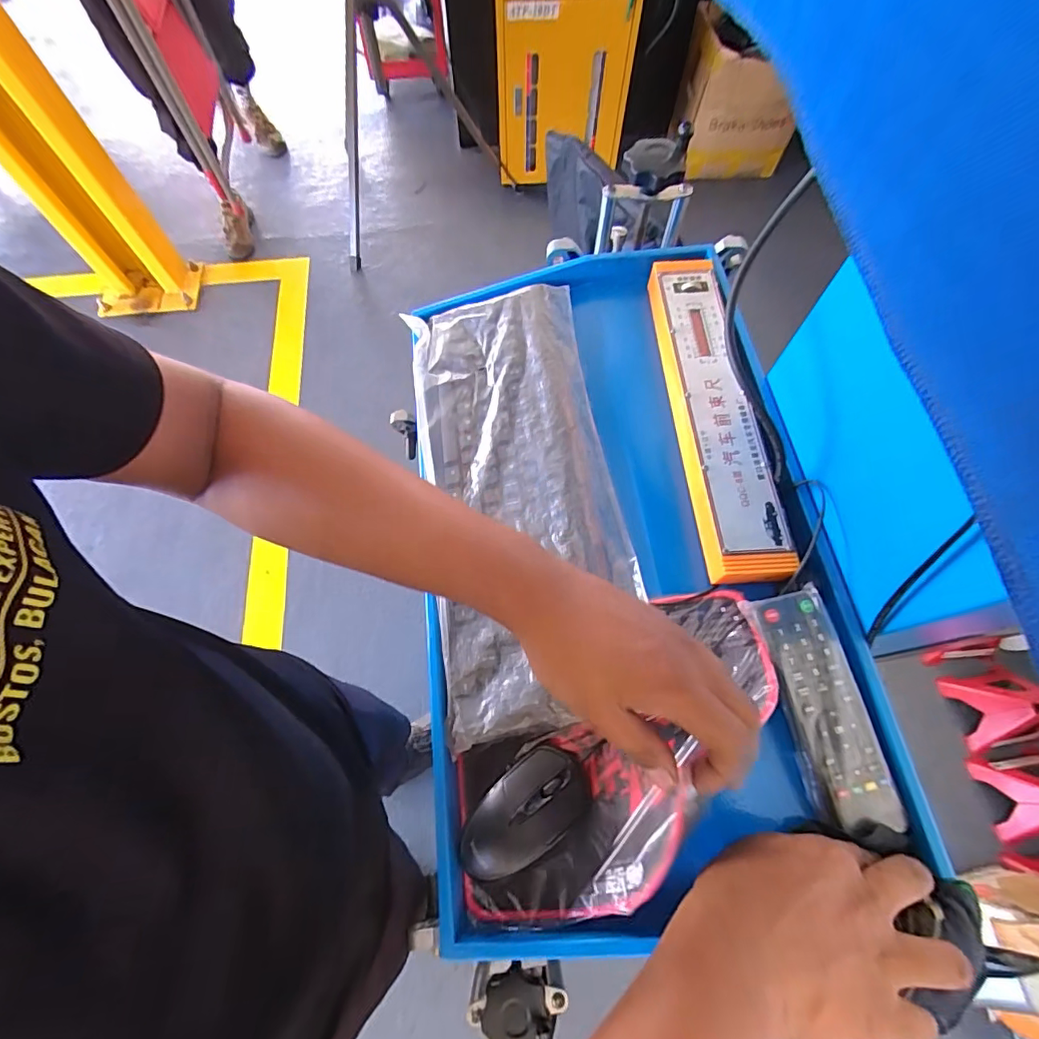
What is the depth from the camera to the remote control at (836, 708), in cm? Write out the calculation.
Edges: (779, 595), (865, 825)
True size parallel to the image plane ≈ 17.8 cm
Apparent size = sqrt((865 - 779)^2 + (825 - 595)^2) = 246 px
Focal length ≈ 510 px
Distance from the camera = focal length * true size / apparent size = 510 * 17.8 / 246 = 36.9 cm
